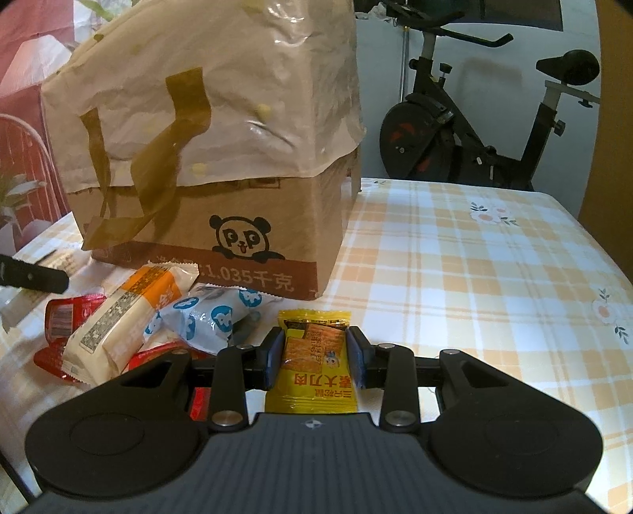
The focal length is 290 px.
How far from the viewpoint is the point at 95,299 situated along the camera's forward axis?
19.7 centimetres

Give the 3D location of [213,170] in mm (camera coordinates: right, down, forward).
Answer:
(-58, -53, 160)

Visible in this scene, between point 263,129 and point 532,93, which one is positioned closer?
point 263,129

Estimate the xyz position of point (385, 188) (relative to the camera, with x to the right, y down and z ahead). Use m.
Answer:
(0.097, -0.098, 0.380)

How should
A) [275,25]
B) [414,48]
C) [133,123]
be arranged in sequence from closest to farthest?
[275,25] → [133,123] → [414,48]

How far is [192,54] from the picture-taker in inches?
4.81

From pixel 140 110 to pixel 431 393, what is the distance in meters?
0.240

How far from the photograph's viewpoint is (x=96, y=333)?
0.489 ft

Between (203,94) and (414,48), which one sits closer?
(203,94)

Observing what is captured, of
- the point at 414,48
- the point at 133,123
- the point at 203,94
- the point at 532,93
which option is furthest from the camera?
the point at 414,48

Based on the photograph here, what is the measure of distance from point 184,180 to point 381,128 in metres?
1.502

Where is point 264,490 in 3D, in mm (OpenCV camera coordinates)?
(-8, 37, 37)

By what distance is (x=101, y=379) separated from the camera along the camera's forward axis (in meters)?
0.138

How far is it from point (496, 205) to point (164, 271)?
14.84 inches

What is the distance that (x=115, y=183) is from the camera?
19.0 centimetres

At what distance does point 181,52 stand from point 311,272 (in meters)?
0.159

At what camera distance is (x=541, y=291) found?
0.602ft

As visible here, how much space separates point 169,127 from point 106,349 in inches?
5.42

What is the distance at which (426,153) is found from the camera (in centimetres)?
116.2

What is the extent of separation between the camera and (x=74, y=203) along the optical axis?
23.4cm

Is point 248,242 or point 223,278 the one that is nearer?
point 248,242

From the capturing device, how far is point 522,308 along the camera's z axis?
0.173 meters

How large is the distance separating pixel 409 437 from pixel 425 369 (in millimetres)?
38
